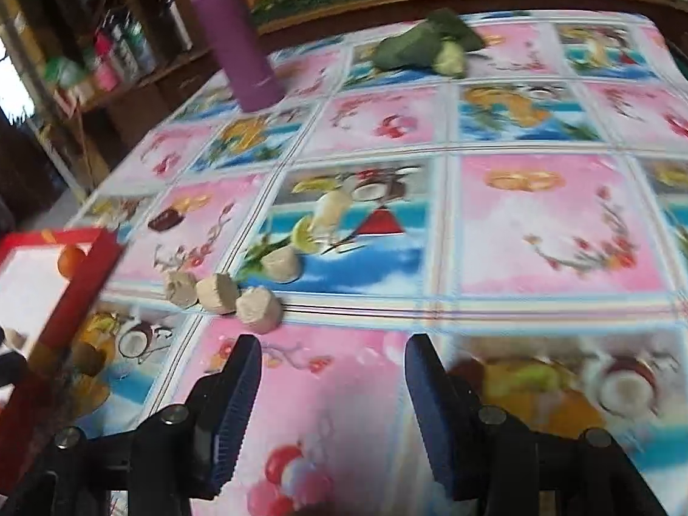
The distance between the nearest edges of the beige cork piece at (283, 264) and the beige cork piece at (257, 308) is 21 mm.
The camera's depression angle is 44°.
